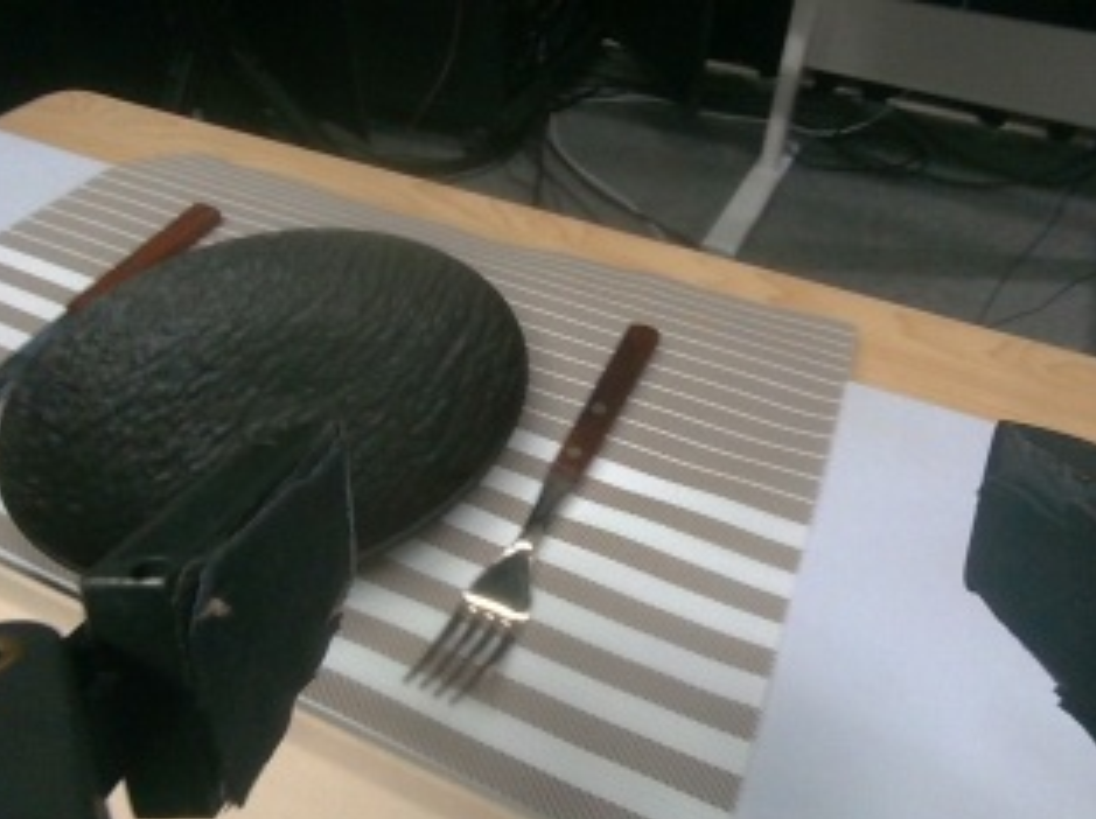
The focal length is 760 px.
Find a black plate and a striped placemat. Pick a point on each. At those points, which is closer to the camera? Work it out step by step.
Black plate: pixel (292, 327), depth ≈ 35.5 cm
Striped placemat: pixel (604, 733), depth ≈ 24.3 cm
Comparison: 24.3 < 35.5
Answer: striped placemat
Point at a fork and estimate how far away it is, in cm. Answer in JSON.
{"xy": [467, 649], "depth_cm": 26.0}
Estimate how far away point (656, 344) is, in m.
0.361
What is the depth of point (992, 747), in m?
0.243
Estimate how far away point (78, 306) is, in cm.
36.6
